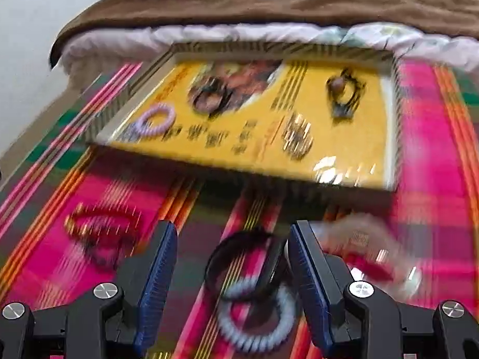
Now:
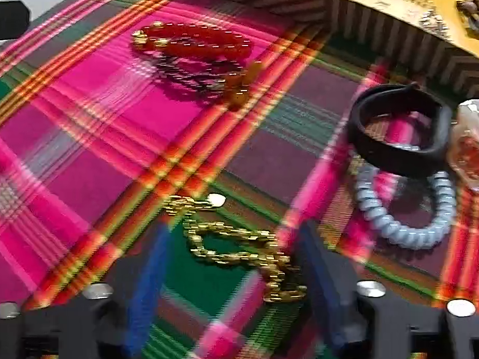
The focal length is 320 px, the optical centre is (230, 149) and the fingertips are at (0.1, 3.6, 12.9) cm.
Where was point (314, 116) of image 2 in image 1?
[191, 267]
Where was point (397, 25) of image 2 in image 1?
[243, 174]
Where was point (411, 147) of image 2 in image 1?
[255, 281]
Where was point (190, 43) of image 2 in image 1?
[102, 226]
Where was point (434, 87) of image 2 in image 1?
[291, 204]
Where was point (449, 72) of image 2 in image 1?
[297, 193]
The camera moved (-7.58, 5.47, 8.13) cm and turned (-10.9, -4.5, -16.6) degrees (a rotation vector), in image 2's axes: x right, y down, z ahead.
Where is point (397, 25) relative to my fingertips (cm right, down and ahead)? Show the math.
Match in image 1: (243, 174)
Lens distortion: too large to triangulate
Estimated depth ≈ 17.3 cm
Right of the camera ≈ 10.8 cm
Down from the camera ≈ -8.0 cm
Offset = (right, down, depth) - fingertips = (10.8, -8.0, 17.3) - (0.1, 3.6, 12.9) = (10.7, -11.6, 4.4) cm
Is that point where the fingertips would close? no
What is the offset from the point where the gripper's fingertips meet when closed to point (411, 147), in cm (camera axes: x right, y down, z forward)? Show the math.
Match in image 1: (255, 281)
Lens distortion: too large to triangulate
Estimated depth ≈ 14.3 cm
Right of the camera ≈ 9.2 cm
Down from the camera ≈ -0.1 cm
Offset = (right, down, depth) - fingertips = (9.2, -0.1, 14.3) - (0.1, 3.6, 12.9) = (9.1, -3.7, 1.4) cm
Is that point where the fingertips would close? no
